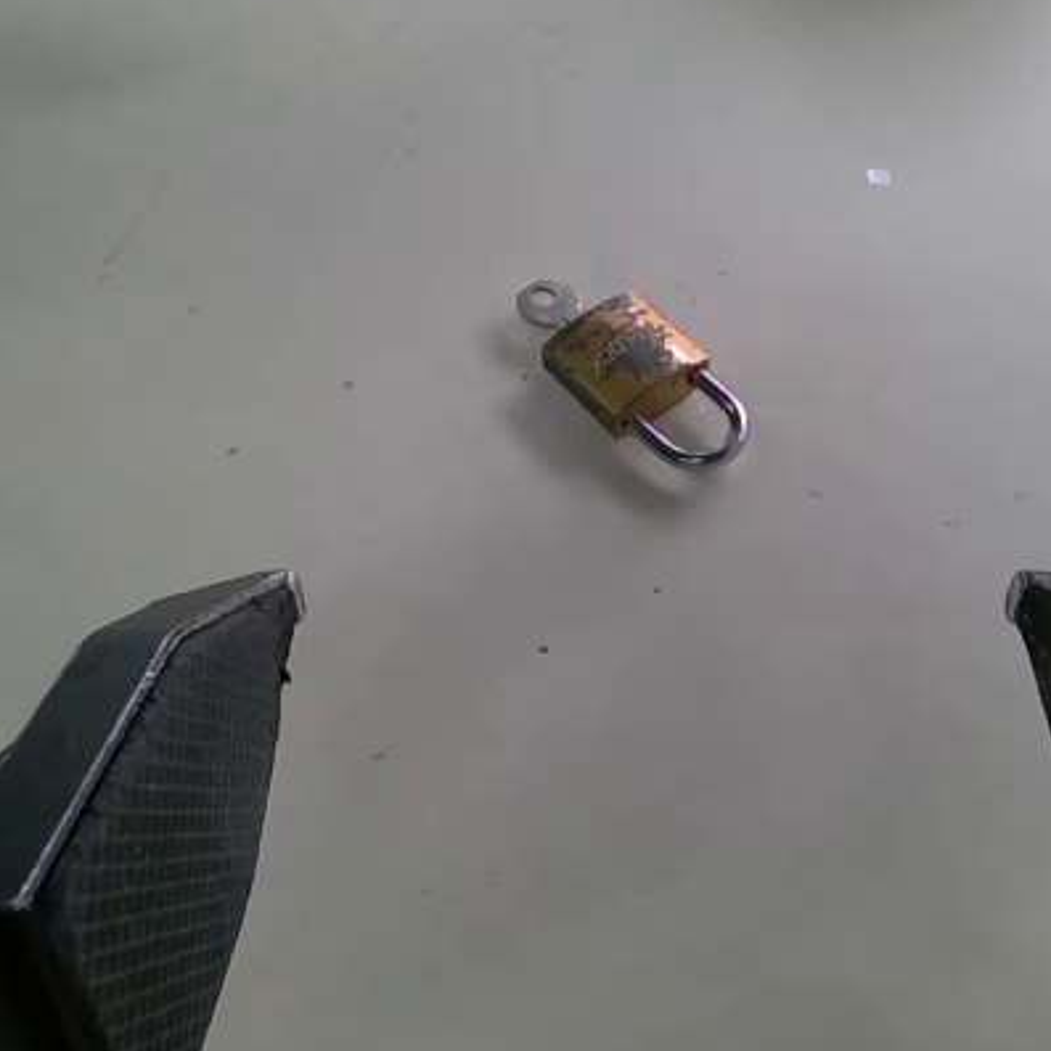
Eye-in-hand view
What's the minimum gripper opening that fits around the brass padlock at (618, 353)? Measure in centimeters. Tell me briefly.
To grasp the brass padlock at (618, 353), the gripper must open about 2.3 cm.
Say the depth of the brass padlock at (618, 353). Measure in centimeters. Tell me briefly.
In this image, the depth of the brass padlock at (618, 353) is roughly 19.8 cm.
